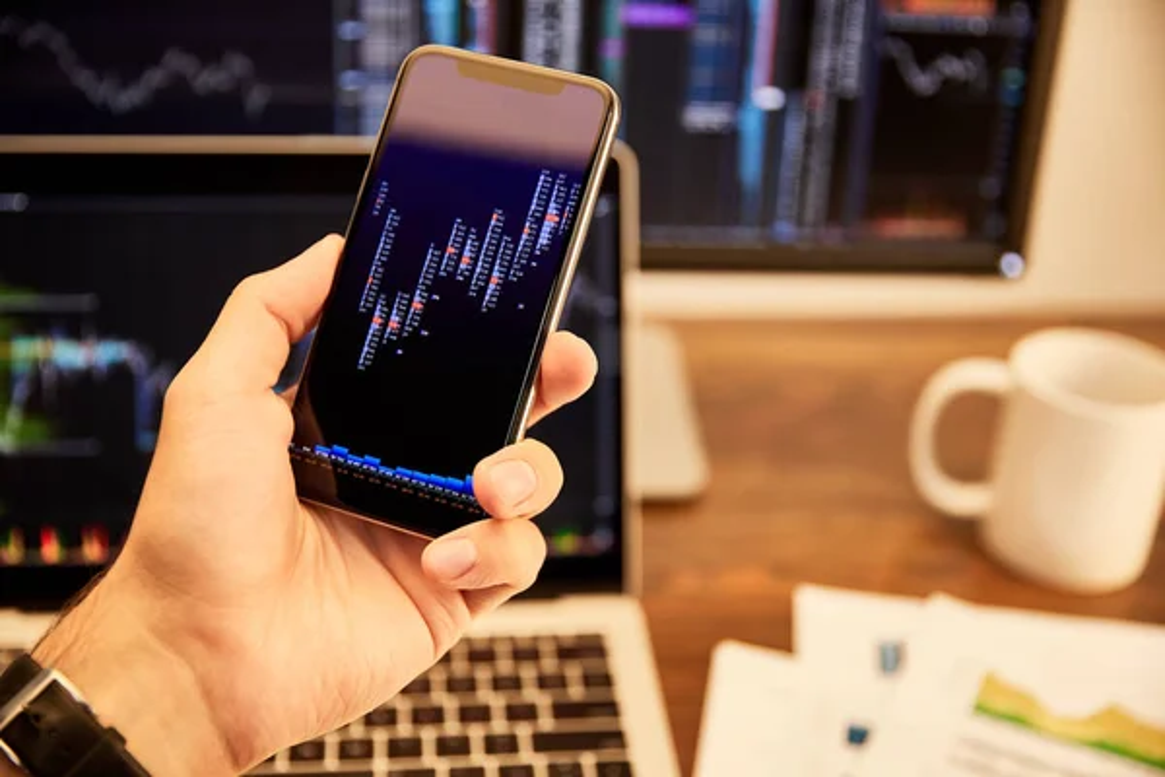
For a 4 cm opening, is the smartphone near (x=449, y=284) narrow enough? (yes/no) No
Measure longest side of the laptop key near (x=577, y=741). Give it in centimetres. About 2.9 cm
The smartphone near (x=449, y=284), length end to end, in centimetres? About 15.2 cm
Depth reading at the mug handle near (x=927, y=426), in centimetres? About 77.6 cm
